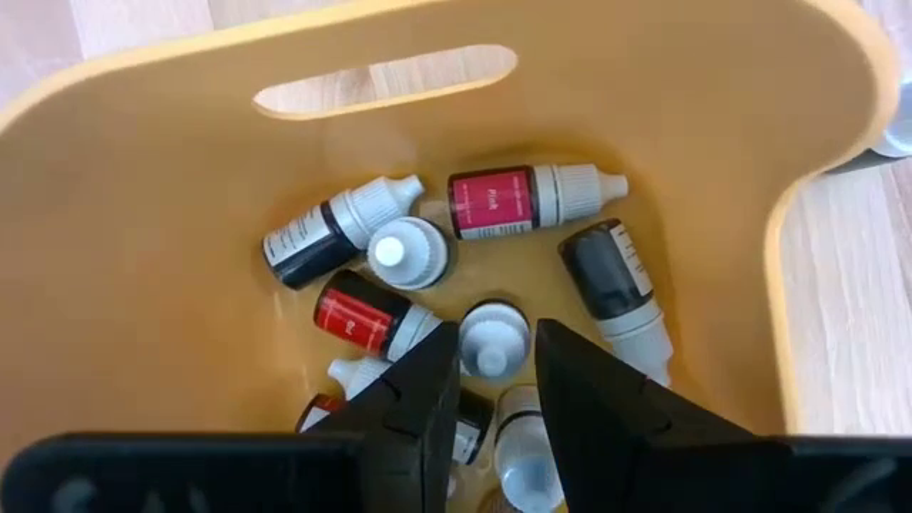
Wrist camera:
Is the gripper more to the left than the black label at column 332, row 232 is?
Nope
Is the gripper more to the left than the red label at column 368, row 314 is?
Nope
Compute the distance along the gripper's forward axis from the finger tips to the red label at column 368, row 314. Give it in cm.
1.9 centimetres
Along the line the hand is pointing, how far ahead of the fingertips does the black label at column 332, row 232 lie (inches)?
1.1 inches
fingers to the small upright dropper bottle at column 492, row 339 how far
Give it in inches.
0.1 inches
